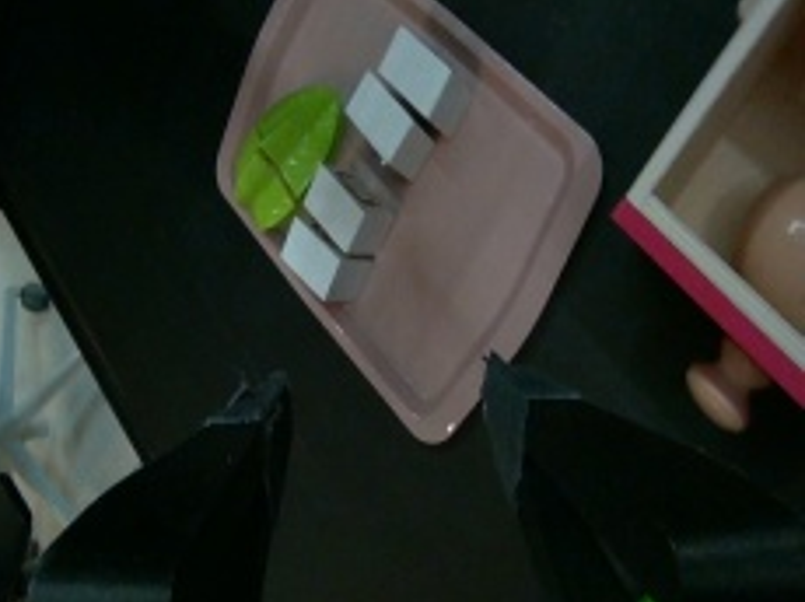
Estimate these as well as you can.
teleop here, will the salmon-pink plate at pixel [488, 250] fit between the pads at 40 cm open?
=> yes
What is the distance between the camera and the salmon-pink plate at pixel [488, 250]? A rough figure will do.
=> approximately 32 cm
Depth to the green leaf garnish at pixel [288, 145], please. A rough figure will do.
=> approximately 36 cm
